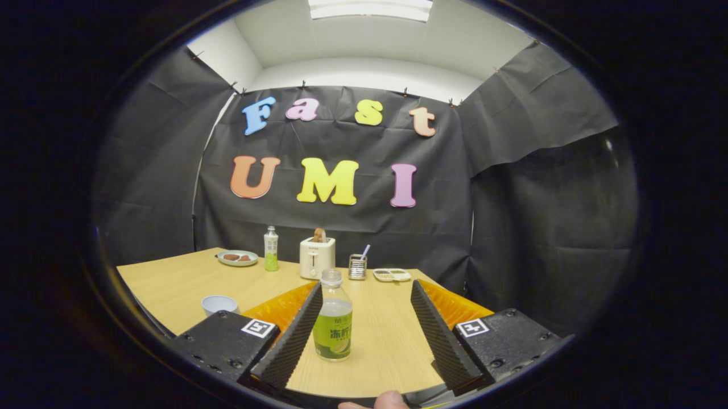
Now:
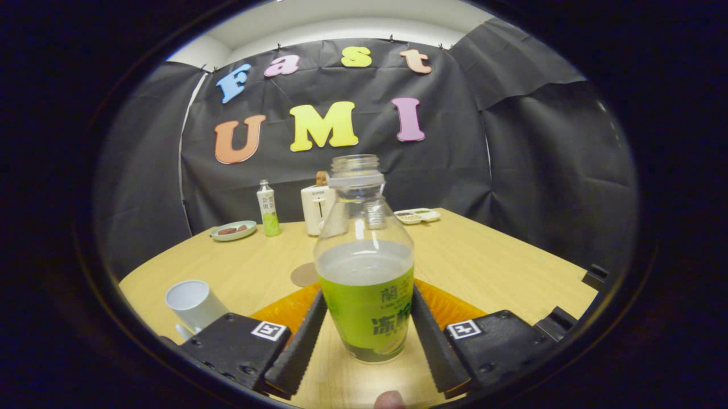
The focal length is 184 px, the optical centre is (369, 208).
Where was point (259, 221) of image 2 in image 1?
[261, 256]
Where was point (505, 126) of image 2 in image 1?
[492, 195]
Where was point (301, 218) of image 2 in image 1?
[297, 261]
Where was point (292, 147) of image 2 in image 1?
[298, 197]
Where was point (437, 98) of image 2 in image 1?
[433, 164]
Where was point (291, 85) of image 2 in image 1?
[307, 134]
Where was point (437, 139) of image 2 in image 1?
[427, 206]
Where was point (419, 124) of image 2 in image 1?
[412, 191]
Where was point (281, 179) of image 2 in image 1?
[286, 223]
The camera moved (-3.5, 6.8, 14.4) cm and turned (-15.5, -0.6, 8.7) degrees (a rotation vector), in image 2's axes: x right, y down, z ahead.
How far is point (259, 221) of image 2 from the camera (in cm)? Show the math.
In image 1: (261, 256)
Lens distortion: too large to triangulate
Depth by eye ≈ 79.6 cm
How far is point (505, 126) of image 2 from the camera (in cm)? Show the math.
In image 1: (492, 195)
Lens distortion: too large to triangulate
Depth by eye ≈ 61.4 cm
